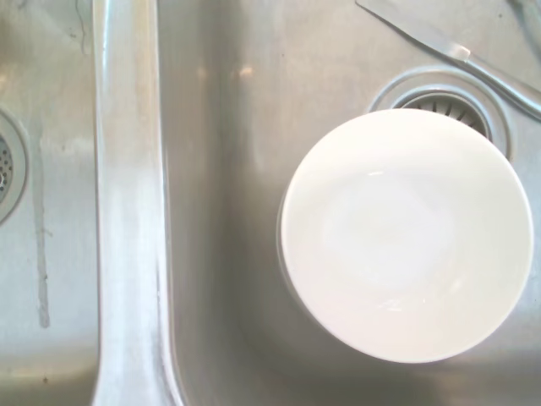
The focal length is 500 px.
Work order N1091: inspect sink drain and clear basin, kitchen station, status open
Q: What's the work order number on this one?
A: The work order number is N1091.
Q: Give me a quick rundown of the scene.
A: This is a view down into a stainless steel double sink with a divider between the basins. A round white dish sits in the right basin, partly covering the drain, with a metal knife near the top right. The left basin is only partly in view, with a drain strainer at the edge and a streak running down its surface.
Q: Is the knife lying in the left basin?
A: No, the knife is in the right basin, near the drain.
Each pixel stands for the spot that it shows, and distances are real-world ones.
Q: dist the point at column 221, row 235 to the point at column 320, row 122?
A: 13.0 cm
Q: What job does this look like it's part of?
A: It looks like dishwashing or clearing dishes from a sink, though no washing is visibly underway.
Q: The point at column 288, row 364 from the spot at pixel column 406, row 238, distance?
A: 15.2 cm
